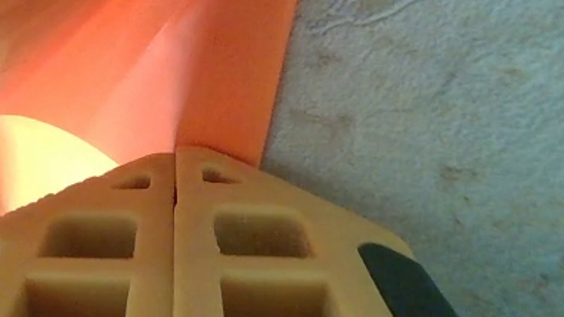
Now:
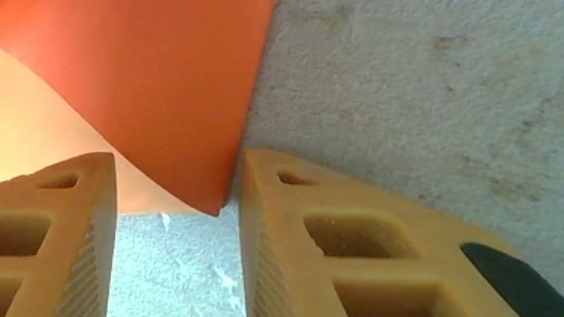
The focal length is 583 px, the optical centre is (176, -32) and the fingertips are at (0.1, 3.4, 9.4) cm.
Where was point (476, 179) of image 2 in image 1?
out of view
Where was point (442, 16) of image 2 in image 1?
[449, 145]
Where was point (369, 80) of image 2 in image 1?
[372, 195]
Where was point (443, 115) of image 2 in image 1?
[451, 247]
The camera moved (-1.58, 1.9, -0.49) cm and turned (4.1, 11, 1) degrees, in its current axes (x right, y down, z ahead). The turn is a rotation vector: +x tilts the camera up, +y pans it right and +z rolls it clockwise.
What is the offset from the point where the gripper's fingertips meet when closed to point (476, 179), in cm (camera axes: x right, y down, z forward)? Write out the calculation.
Match in image 1: out of view, so can't triangulate
Depth by eye ≈ 7.8 cm
Right of the camera = (x − centre x) × depth / focal length = (476 − 176) × 7.8 / 583 = 4.0 cm
Down from the camera = (y − centre y) × depth / focal length = (179 − (-32)) × 7.8 / 583 = 2.8 cm
Offset = (right, down, depth) − fingertips = (4.0, 2.8, 7.8) − (0.1, 3.4, 9.4) = (3.9, -0.6, -1.6) cm
Is that point where the fingertips would close? maybe
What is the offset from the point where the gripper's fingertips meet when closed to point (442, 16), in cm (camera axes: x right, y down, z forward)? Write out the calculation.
Match in image 1: (449, 145)
Lens distortion: small
Without the rotation = (449, 145) rotated by (-4.1, -11, -1) degrees = (330, 174)
Shift in y = 174 − 16 = 158 px
Pixels from centre = 174 − (-32) = 206 px
Depth = (focal length × move down − pixels from centre × move ahead) / shift = (583 × 1.9 − 206 × (-0.49)) / 158 = (1107.7 − (-100.94)) / 158 = 1208.64 / 158 = 7.6 cm
Right of the camera = (x − centre x) × depth / focal length = (442 − 176) × 7.6 / 583 = 3.5 cm
Down from the camera = (y − centre y) × depth / focal length = (16 − (-32)) × 7.6 / 583 = 0.6 cm
Offset = (right, down, depth) − fingertips = (3.5, 0.6, 7.6) − (0.1, 3.4, 9.4) = (3.4, -2.8, -1.8) cm
Is that point where the fingertips would close? no
